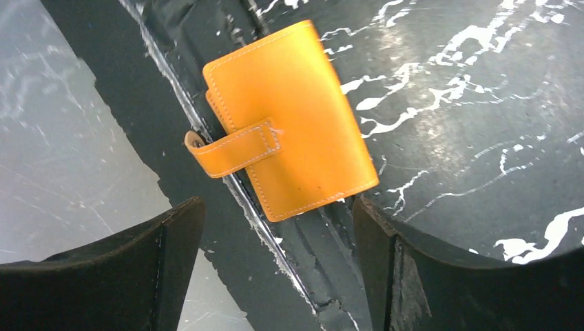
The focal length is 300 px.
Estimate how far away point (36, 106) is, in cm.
21.9
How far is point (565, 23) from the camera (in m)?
0.16
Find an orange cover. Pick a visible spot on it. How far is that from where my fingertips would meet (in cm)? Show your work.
Where the fingertips would meet: pixel (276, 204), depth ≈ 14.9 cm
Orange cover: pixel (276, 99), depth ≈ 17.4 cm
Ahead = object depth − fingertip depth = 17.4 − 14.9 = 2.5 cm
Right of the fingertips ≈ -0.2 cm
Down from the fingertips ≈ -5.8 cm
Distance = √(ahead² + right² + down²) = √(2.5² + (-0.2)² + (-5.8)²) = 6.3 cm
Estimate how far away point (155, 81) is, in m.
0.20
